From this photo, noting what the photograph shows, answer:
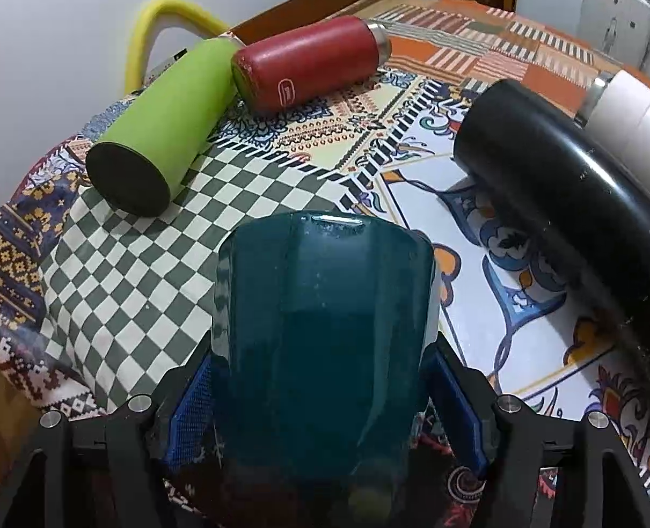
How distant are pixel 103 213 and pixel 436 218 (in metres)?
0.229

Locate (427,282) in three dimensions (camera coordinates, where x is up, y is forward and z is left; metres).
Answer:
(-0.005, 0.091, -0.029)

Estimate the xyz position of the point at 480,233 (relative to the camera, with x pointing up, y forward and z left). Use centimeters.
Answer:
(1.6, 16.2, -8.3)

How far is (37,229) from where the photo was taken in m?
0.207

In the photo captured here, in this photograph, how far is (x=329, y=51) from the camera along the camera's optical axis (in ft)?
0.693

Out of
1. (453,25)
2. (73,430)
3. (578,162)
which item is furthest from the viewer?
(453,25)

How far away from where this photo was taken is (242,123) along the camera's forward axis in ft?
0.809

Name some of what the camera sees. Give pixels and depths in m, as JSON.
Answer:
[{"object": "green bottle", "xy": [160, 131], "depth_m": 0.169}, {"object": "red bottle", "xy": [310, 61], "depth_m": 0.210}, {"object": "black bottle", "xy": [594, 243], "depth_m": 0.103}, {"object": "dark teal cup", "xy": [321, 329], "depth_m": 0.078}]

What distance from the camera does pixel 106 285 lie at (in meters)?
0.176

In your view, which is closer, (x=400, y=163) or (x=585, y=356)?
(x=585, y=356)

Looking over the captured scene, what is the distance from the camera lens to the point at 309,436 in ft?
0.253

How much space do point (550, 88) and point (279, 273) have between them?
0.778 m

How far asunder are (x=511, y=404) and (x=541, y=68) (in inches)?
33.90

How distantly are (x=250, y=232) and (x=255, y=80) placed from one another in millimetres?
165

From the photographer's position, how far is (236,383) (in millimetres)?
86

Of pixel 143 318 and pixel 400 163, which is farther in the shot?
pixel 400 163

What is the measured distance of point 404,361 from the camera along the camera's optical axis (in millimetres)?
84

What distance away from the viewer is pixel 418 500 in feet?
0.332
